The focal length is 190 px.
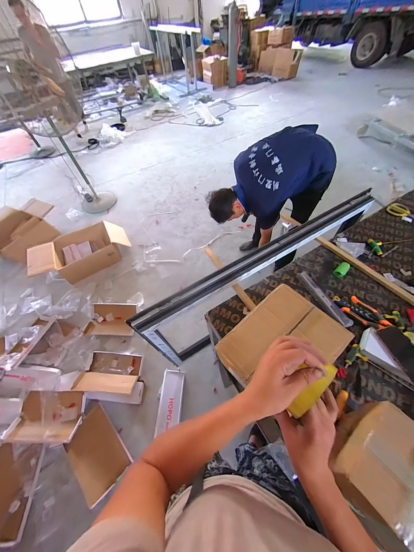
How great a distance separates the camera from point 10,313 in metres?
1.79

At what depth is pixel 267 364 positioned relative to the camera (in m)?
0.29

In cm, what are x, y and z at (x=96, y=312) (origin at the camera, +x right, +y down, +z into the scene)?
(-97.9, 32.2, 171.8)

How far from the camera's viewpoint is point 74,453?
1.17 metres

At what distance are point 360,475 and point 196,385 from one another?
3.702 ft

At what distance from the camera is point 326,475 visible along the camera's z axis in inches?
11.68

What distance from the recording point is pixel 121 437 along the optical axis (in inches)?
48.65

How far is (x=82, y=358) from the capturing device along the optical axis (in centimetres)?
148.8

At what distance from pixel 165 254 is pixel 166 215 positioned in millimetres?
724

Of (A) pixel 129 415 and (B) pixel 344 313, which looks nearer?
(B) pixel 344 313

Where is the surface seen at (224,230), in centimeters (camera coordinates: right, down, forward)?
(20.6, -53.2, 225.6)

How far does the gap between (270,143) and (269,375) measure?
50.47 inches

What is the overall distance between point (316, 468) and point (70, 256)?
2.43 metres

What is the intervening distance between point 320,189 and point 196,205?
1631mm

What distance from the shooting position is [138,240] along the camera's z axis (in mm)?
2193

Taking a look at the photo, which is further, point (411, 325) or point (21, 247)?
point (21, 247)

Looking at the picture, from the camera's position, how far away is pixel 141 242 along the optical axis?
217.8cm

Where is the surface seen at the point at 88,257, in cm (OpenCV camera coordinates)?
(-117.0, -18.3, 191.6)

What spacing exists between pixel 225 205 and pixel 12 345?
2.01 m

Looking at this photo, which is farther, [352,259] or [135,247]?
[135,247]

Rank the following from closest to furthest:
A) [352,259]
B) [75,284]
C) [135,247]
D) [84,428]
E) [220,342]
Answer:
[220,342] < [352,259] < [84,428] < [75,284] < [135,247]

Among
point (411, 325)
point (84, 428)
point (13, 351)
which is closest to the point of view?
point (411, 325)

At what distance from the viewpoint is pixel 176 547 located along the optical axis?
0.632ft
